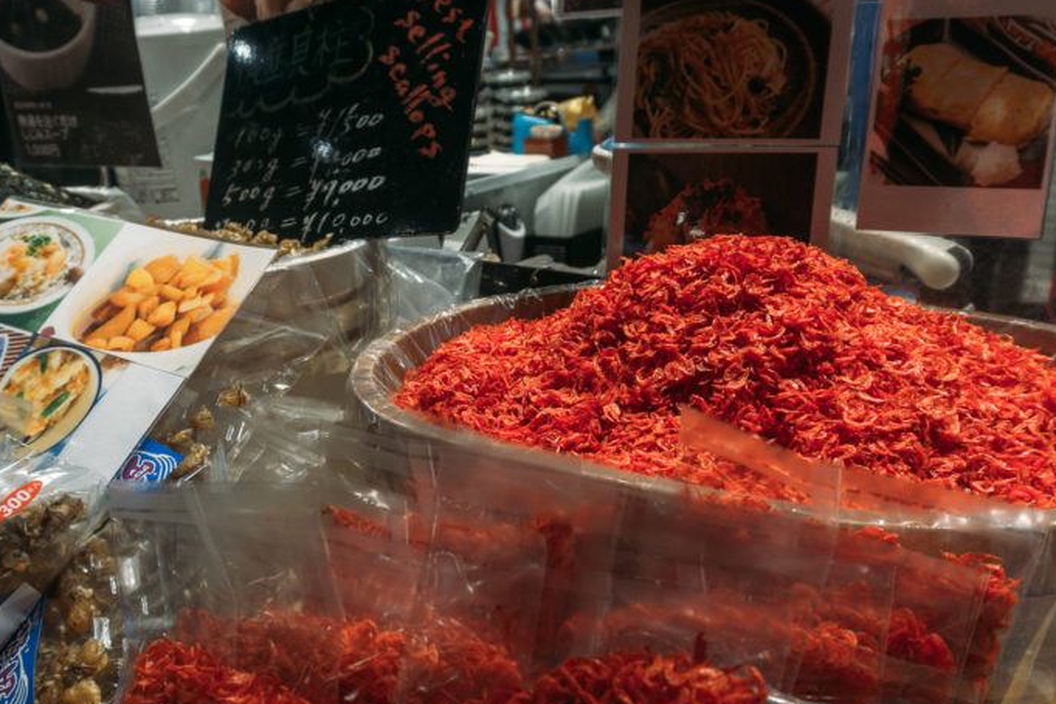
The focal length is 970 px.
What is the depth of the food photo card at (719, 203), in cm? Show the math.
Endpoints: (608, 207), (831, 209)
Real size ~ 29.4 cm
Size in pixels = sqrt((831 - 608)**2 + (209 - 207)**2) = 223 px
Depth = focal length * real size / size in pixels = 970 * 29.4 / 223 = 127.9 cm
